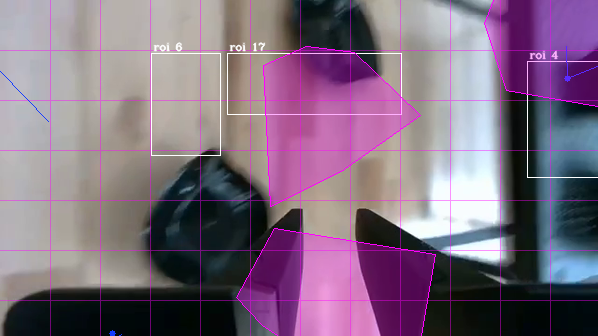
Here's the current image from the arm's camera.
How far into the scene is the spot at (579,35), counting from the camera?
22.9 cm
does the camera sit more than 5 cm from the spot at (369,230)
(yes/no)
Yes
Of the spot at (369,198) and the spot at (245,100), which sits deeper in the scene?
The spot at (369,198)
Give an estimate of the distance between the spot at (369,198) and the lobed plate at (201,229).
17.0 cm
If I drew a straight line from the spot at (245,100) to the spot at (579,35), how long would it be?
26.3 cm
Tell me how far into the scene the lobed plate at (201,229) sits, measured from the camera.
20.8 cm
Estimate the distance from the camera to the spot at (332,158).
28.7 cm
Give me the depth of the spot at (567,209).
21.6 cm
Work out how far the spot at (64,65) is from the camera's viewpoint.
19.2 cm
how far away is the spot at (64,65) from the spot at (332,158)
21.1 cm
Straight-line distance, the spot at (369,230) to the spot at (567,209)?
21.4 cm
